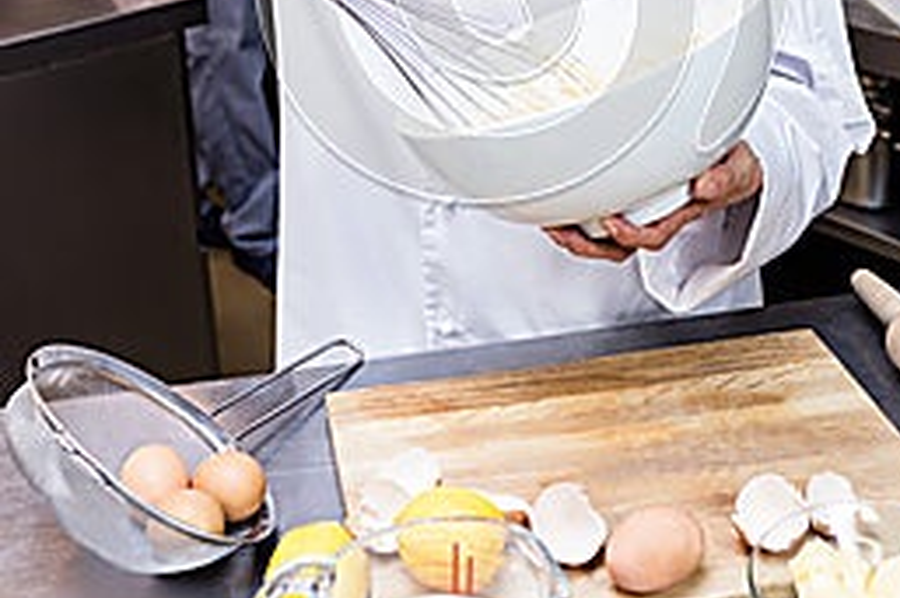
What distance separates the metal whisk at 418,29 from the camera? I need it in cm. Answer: 182.2
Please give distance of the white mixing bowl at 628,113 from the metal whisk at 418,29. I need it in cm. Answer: 28.6
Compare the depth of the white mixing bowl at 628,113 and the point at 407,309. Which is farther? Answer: point at 407,309
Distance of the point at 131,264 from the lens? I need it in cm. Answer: 305.8
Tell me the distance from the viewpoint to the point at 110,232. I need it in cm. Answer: 303.1
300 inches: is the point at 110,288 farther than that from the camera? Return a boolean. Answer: False
